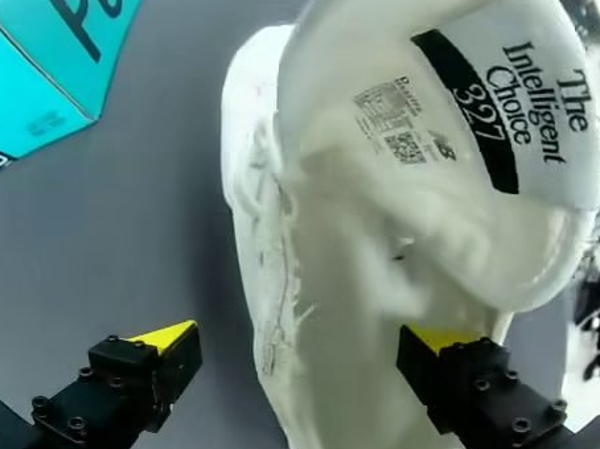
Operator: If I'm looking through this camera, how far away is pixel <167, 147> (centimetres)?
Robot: Approximately 18.1 cm.
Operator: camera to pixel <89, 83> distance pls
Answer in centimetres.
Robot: Roughly 16.2 cm.
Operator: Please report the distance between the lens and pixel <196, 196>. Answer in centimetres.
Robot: The camera is 17.4 cm from pixel <196, 196>.
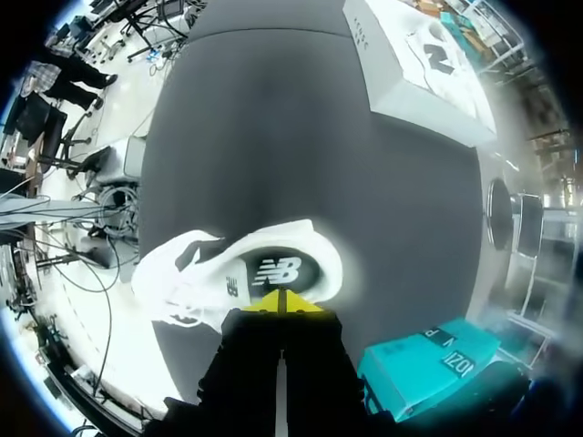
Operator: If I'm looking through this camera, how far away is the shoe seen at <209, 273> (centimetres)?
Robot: Approximately 17.0 cm.
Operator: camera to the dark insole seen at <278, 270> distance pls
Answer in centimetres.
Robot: Roughly 21.3 cm.
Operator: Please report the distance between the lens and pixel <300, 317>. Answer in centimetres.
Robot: The camera is 7.8 cm from pixel <300, 317>.
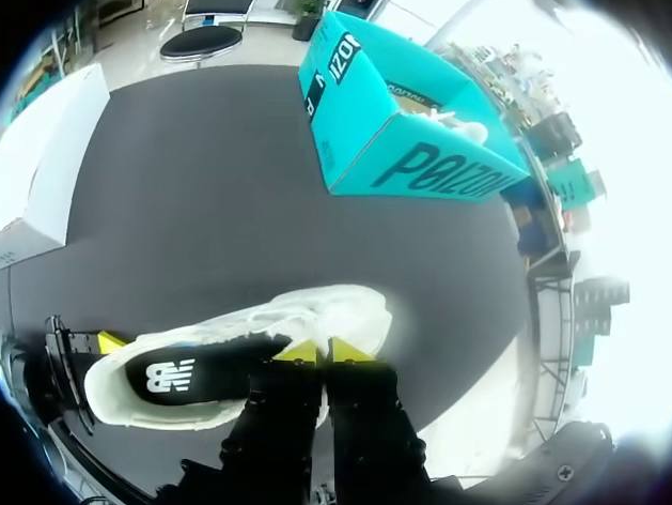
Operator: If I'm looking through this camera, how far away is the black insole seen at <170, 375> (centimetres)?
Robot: Approximately 14.0 cm.
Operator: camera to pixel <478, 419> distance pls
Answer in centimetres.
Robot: Roughly 33.0 cm.
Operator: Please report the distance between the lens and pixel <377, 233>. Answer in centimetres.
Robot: The camera is 31.1 cm from pixel <377, 233>.
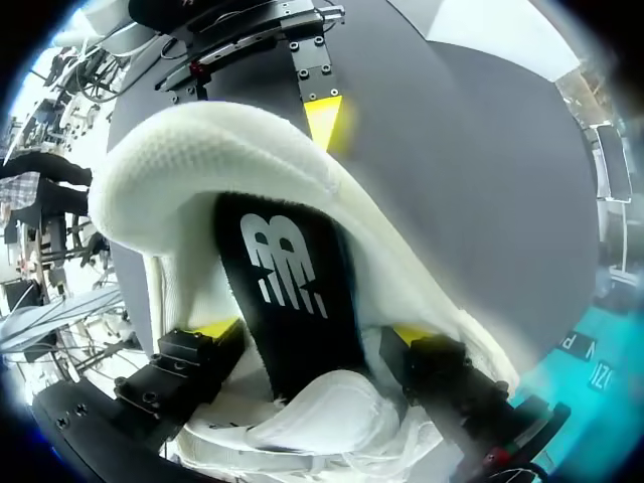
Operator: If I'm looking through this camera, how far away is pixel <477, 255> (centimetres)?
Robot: Approximately 12.4 cm.
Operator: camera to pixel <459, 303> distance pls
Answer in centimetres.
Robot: Roughly 12.9 cm.
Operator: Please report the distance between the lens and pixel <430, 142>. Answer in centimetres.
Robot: The camera is 12.1 cm from pixel <430, 142>.
